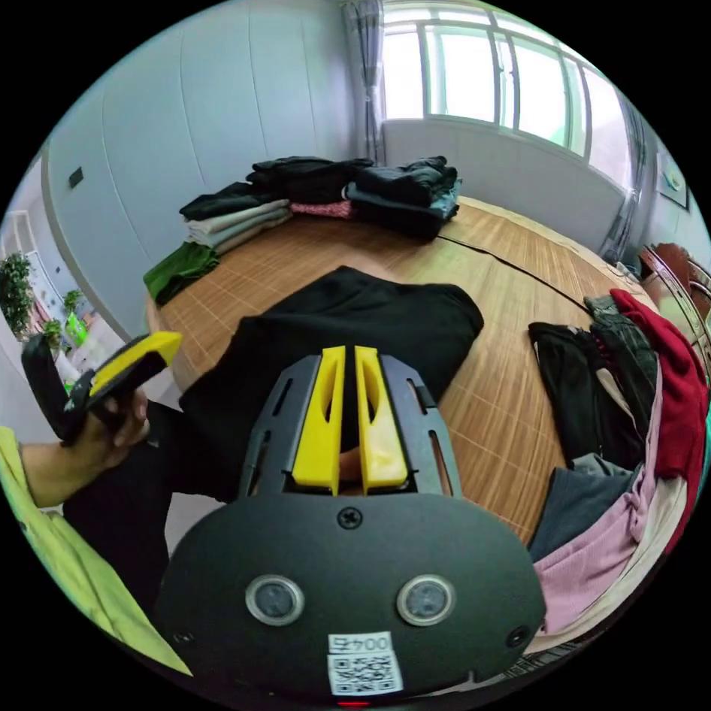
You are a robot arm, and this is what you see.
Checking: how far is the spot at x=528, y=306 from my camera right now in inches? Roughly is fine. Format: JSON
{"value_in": 17}
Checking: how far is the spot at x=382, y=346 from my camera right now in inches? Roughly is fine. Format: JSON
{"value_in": 11}
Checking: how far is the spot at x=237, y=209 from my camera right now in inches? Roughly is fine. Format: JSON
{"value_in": 25}
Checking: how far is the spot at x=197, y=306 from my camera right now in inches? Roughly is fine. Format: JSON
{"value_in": 19}
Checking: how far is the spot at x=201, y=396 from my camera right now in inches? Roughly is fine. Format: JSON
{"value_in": 10}
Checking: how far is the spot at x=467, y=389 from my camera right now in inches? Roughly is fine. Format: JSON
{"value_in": 12}
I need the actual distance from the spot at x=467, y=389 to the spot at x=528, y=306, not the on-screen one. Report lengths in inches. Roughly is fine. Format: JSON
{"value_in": 13}
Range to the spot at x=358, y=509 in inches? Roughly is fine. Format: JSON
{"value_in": 2}
